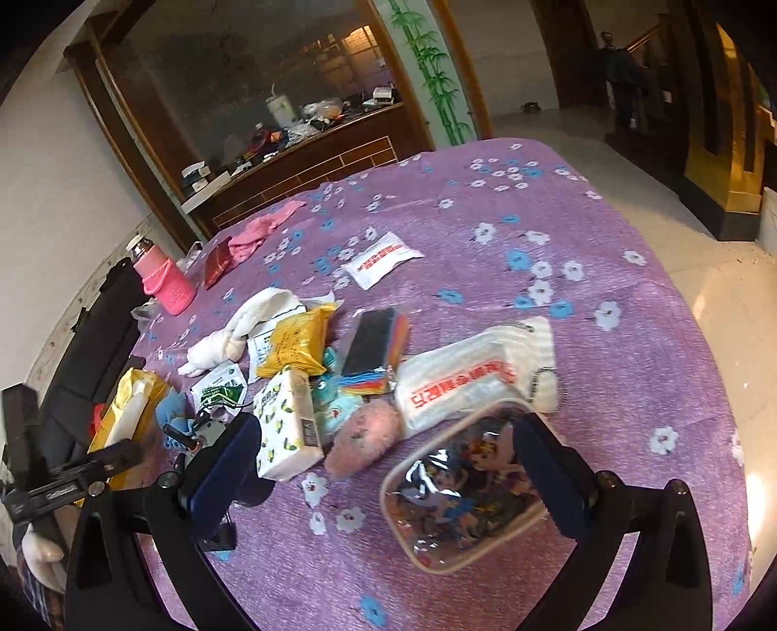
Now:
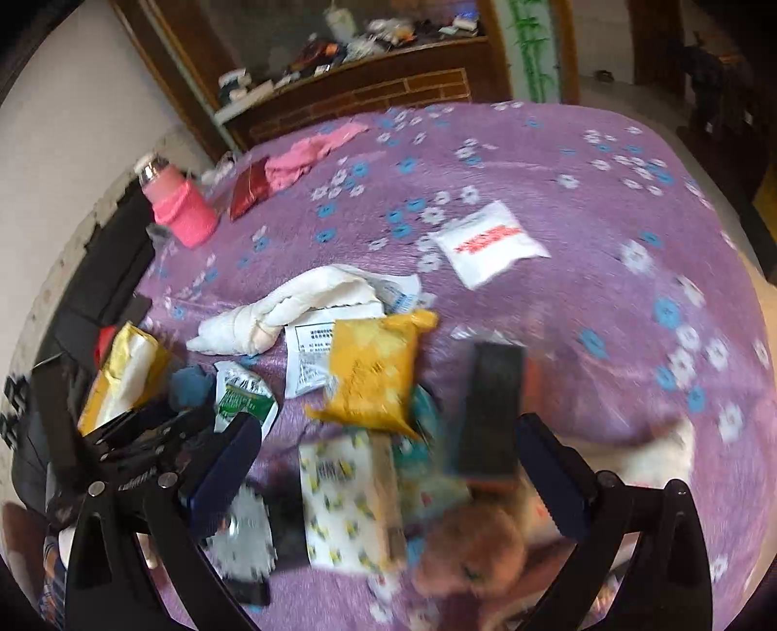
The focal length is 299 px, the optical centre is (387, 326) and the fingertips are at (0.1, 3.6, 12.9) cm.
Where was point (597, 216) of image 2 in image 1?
[465, 219]
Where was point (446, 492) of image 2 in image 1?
[348, 404]
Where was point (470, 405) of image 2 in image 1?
[353, 342]
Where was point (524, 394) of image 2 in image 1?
[396, 334]
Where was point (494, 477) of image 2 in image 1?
[369, 376]
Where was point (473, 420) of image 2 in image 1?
[354, 348]
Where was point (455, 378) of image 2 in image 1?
[349, 335]
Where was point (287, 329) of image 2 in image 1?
[249, 341]
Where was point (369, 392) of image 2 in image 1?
[291, 345]
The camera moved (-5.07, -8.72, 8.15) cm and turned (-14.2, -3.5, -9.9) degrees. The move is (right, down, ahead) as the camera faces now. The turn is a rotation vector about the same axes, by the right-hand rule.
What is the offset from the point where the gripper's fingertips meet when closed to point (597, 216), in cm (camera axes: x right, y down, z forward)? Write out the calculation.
In image 1: (465, 219)
Lens distortion: too large to triangulate
Depth ≈ 20.3 cm
Right of the camera ≈ 18.5 cm
Down from the camera ≈ -9.7 cm
Offset = (right, down, depth) - fingertips = (18.5, -9.7, 20.3) - (0.1, 3.6, 12.9) = (18.4, -13.3, 7.4) cm
Between the fingers? no
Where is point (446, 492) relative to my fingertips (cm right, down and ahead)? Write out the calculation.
In image 1: (348, 404)
Lens distortion: too large to triangulate
Depth ≈ 13.5 cm
Right of the camera ≈ 3.0 cm
Down from the camera ≈ 8.5 cm
Offset = (right, down, depth) - fingertips = (3.0, 8.5, 13.5) - (0.1, 3.6, 12.9) = (2.9, 4.9, 0.6) cm
Between the fingers? no
